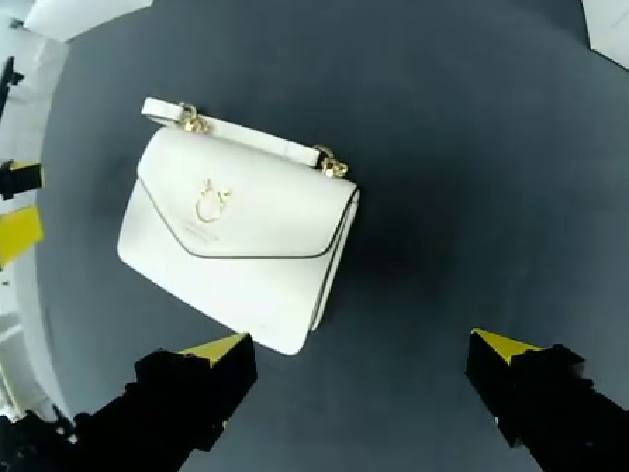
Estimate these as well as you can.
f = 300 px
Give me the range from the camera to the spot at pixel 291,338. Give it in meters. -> 0.206 meters or so.
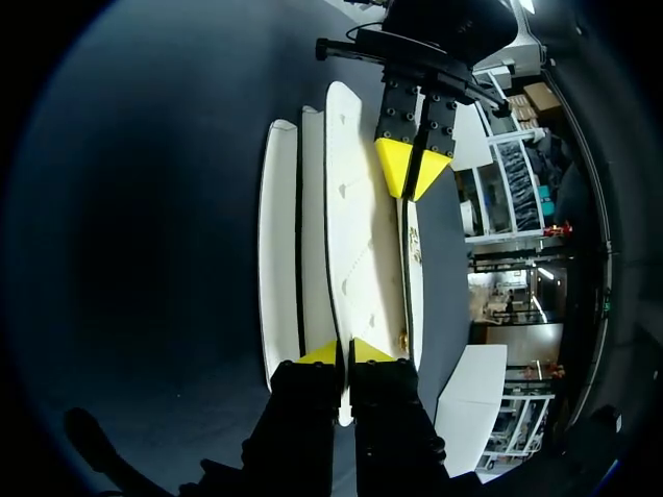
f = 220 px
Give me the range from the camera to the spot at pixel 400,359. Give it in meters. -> 0.081 meters or so.
